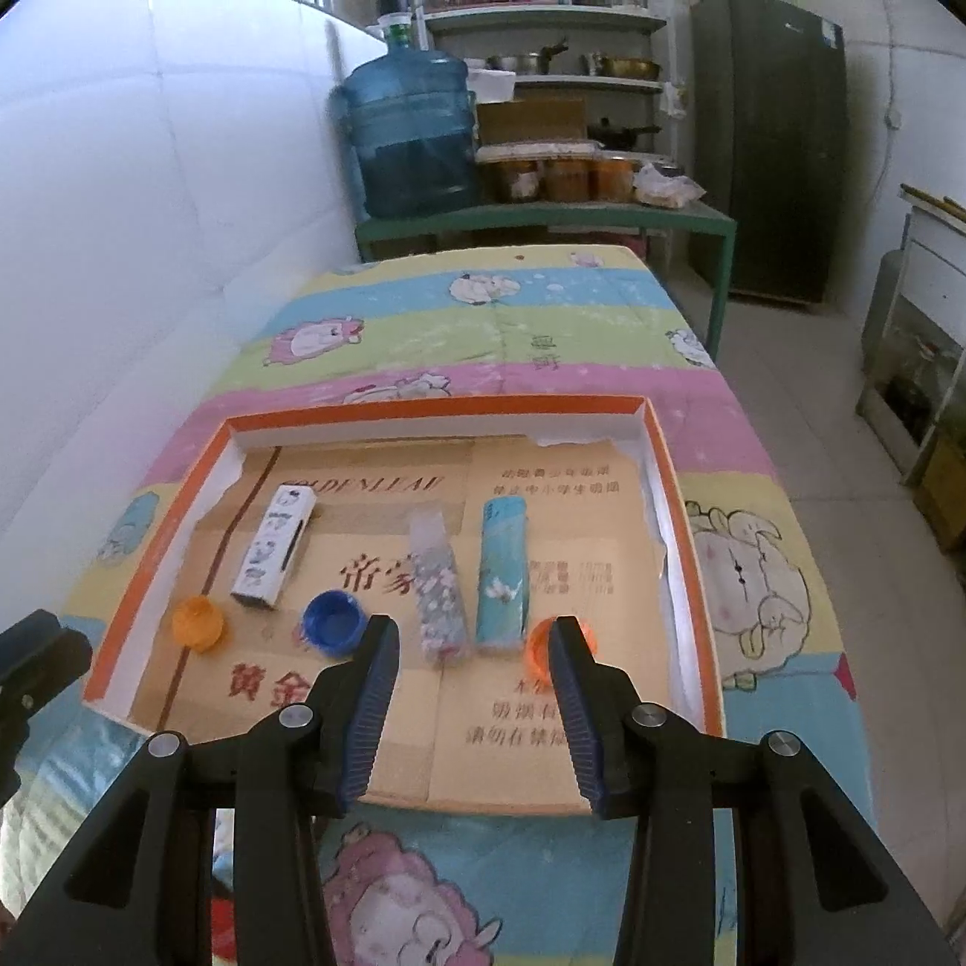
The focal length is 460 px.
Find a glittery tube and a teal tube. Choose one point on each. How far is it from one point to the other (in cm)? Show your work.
Glittery tube: pixel (439, 588), depth ≈ 20.0 cm
Teal tube: pixel (504, 576), depth ≈ 21.0 cm
Gap across the image ≈ 3.0 cm
Depth gap = 21.0 - 20.0 = 1.0 cm
Total distance = √(gap across the image² + depth gap²) = √(3.0² + 1.0²) = 3.2 cm
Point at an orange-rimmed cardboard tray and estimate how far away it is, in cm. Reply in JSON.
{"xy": [219, 545], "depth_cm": 25.3}
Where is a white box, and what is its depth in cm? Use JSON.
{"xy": [274, 550], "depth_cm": 23.1}
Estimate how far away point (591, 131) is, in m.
1.398
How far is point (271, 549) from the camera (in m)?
0.232
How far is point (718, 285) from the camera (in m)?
0.836
